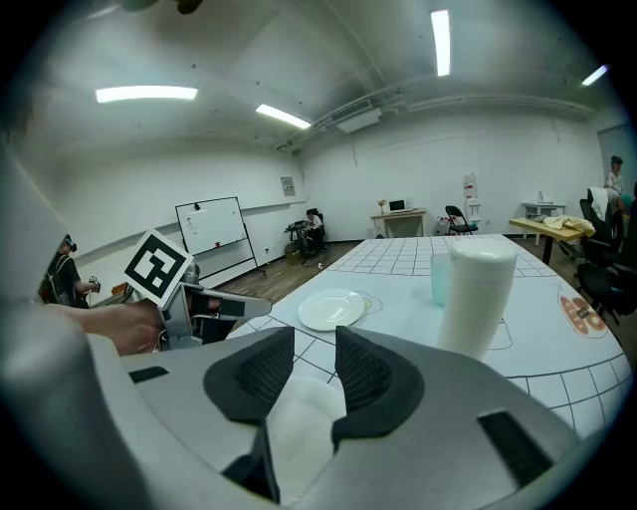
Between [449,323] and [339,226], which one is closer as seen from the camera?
[449,323]

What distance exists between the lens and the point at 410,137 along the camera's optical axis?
247.4 centimetres

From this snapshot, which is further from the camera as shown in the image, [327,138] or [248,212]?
[327,138]

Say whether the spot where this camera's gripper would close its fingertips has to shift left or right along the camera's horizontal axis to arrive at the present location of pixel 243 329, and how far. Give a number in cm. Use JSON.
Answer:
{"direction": "left", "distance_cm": 16.7}

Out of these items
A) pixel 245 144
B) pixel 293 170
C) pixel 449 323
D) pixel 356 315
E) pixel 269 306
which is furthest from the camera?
pixel 293 170

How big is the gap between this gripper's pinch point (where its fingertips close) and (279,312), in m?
0.298

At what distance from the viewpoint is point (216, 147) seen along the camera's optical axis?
247.8 centimetres

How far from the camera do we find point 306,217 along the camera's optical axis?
465.1cm

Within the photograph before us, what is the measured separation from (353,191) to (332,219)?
99.7 centimetres

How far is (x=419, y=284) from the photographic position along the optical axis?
0.348 metres

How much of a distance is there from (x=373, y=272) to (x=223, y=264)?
304.1cm

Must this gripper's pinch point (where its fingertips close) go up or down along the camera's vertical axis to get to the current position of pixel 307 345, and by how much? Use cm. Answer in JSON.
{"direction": "down", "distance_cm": 12.0}

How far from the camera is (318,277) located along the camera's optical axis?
54.6 cm

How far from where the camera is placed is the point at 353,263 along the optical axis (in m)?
0.606

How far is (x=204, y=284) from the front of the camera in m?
2.444

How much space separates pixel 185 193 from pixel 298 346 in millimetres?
3246

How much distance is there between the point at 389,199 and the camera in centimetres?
320.5

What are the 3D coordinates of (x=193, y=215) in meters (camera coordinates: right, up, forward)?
(-2.138, 0.619, 2.175)

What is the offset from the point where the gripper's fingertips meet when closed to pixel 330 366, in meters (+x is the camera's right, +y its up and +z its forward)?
(0.030, -0.123, 0.091)

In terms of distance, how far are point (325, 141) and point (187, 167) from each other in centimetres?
346.6

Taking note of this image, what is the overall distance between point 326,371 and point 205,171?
355.3cm

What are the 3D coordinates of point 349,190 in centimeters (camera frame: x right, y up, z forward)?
(89.4, 157.9, 373.2)

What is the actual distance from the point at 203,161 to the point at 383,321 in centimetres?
367.3

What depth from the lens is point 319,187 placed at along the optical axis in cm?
423.4

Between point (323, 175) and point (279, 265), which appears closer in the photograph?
point (279, 265)

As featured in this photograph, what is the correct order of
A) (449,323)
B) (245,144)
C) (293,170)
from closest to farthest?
1. (449,323)
2. (245,144)
3. (293,170)

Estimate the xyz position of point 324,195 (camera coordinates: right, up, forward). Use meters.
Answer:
(0.269, 1.608, 4.217)
